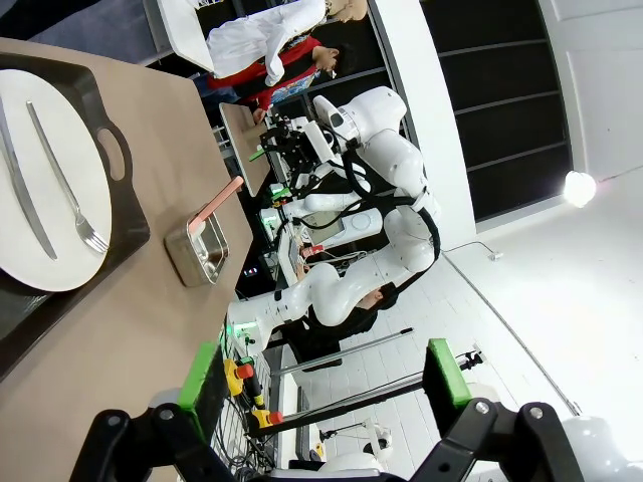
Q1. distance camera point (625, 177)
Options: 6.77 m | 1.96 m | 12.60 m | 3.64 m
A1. 3.64 m

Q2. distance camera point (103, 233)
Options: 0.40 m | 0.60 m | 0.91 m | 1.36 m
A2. 0.40 m

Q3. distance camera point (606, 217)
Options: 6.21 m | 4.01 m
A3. 4.01 m

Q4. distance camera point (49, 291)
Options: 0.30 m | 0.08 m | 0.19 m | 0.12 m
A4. 0.30 m

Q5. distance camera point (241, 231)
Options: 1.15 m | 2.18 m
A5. 1.15 m

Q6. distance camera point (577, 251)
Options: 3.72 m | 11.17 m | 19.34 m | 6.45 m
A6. 3.72 m

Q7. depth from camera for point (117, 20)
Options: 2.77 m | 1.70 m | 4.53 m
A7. 1.70 m

